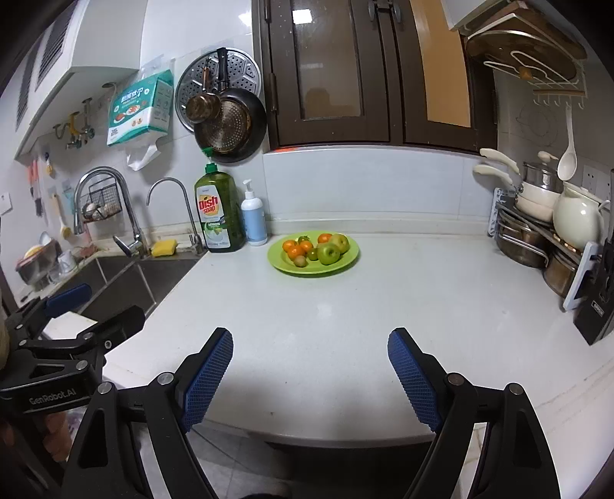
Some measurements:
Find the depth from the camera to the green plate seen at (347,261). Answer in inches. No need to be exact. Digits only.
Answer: 20
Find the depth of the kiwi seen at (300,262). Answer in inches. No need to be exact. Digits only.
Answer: 21
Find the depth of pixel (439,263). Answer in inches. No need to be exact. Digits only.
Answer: 20
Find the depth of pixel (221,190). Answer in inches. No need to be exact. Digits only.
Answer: 22
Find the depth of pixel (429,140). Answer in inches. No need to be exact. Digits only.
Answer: 23
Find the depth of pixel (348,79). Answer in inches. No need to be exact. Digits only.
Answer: 22
